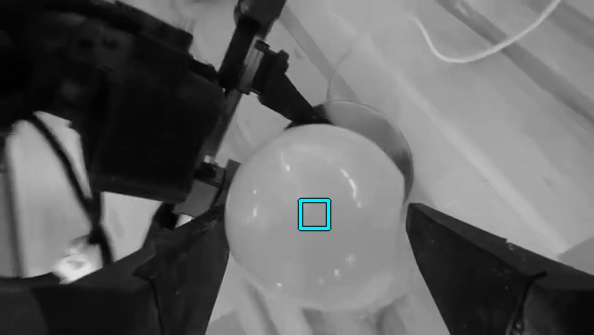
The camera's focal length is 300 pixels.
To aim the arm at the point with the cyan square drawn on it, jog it 0.5cm to the left and 1.2cm up.
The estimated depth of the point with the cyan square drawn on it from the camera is 8.9cm.
